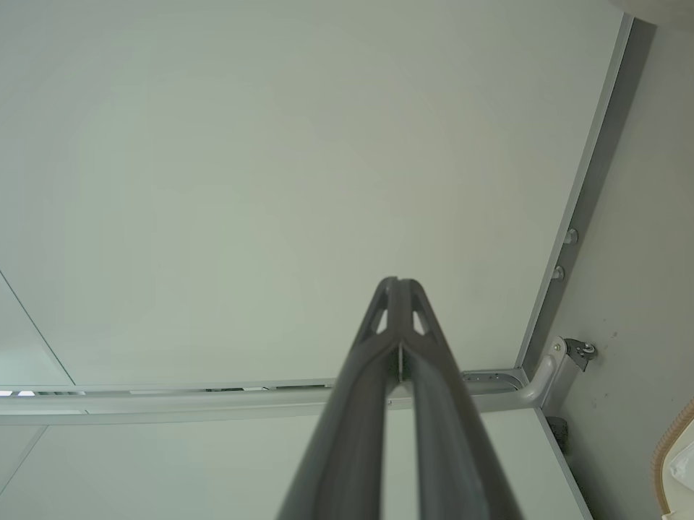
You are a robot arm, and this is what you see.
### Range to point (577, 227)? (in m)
Approx. 0.745 meters.

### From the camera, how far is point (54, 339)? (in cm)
Approx. 84.7 centimeters.

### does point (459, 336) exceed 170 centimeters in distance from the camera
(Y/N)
N.

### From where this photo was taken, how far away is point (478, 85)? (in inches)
Approx. 21.9 inches.

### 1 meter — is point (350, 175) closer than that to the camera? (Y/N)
Y.

